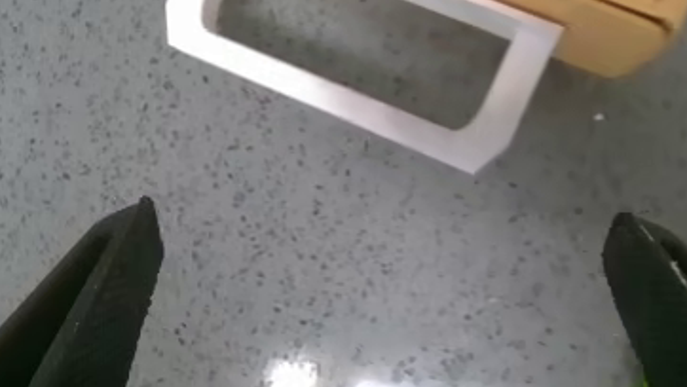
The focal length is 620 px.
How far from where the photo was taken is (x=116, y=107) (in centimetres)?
30.2

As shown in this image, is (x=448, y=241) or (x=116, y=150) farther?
(x=116, y=150)

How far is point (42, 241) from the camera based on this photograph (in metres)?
0.309

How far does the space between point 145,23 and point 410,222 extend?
157mm

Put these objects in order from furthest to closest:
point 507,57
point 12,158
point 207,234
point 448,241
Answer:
point 12,158 > point 207,234 > point 448,241 > point 507,57

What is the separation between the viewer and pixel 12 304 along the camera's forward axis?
12.27 inches

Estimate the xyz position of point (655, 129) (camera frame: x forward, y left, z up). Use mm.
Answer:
(256, -127, 25)

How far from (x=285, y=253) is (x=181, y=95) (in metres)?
0.089

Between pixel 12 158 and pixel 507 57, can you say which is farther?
pixel 12 158

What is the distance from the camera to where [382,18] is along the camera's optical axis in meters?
0.279

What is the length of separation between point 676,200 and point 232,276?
195 millimetres

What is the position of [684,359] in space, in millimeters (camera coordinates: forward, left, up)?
(91, -51, -25)

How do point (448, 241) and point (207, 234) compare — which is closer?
point (448, 241)

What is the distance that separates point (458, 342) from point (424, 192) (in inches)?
2.67

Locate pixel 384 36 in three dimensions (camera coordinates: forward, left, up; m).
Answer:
(0.278, -0.018, 0.068)

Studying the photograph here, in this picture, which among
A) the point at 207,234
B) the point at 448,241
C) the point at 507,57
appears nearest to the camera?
the point at 507,57

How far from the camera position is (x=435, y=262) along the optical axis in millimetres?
271

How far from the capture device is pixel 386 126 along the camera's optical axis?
236 millimetres

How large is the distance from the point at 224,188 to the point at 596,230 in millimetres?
166

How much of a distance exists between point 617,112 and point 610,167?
23 mm

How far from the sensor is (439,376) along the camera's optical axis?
0.881 ft

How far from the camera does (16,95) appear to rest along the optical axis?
0.313 meters

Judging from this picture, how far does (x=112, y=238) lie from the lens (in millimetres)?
105
